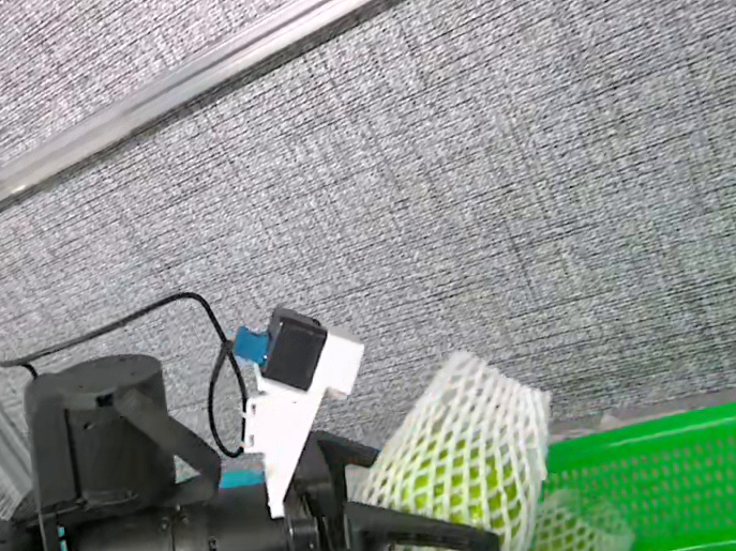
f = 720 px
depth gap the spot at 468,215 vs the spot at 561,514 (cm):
13
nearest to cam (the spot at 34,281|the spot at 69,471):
spot at 69,471
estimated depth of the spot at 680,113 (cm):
64
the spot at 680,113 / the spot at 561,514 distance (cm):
31
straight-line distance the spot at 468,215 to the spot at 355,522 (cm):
43
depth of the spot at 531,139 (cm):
67
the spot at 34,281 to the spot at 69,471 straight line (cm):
65
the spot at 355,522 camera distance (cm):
33
